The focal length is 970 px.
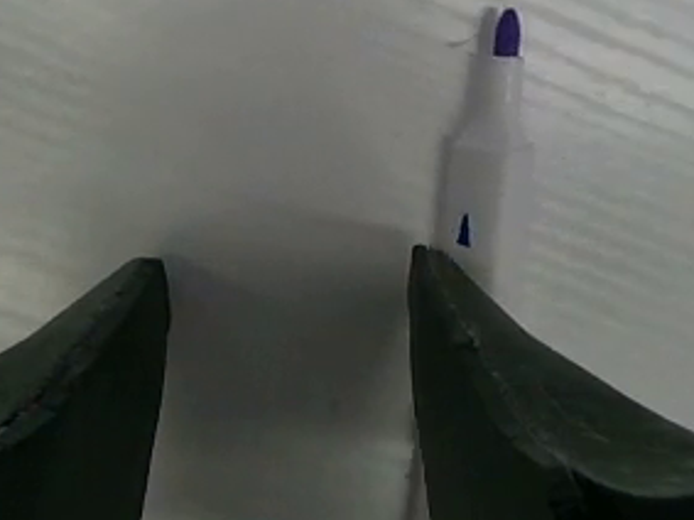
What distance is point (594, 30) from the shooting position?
15.0 centimetres

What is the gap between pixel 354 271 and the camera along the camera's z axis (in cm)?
15.5

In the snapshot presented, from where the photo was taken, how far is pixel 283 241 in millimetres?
152

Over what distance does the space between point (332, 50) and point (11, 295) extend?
6.2 cm

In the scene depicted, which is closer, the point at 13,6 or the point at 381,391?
the point at 13,6

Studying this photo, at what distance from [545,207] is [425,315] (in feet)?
0.10

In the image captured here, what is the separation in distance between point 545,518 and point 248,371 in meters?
0.10

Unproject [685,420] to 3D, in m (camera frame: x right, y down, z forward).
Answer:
(0.057, 0.027, 0.169)

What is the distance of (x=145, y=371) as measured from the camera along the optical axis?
0.443 feet

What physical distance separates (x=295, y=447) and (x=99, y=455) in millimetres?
56

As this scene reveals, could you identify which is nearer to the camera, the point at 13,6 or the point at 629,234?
the point at 13,6

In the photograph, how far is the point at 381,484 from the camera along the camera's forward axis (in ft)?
0.54

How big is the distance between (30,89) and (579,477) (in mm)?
105

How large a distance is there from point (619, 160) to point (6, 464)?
0.359 feet

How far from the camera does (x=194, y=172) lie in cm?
14.8

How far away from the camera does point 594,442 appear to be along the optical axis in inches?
3.13

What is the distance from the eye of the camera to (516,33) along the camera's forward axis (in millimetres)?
146

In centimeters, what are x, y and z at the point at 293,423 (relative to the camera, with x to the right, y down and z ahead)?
(-0.9, 2.6, 16.0)

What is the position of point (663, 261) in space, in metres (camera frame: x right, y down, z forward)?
(0.052, 0.000, 0.161)

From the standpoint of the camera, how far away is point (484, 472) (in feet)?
0.30
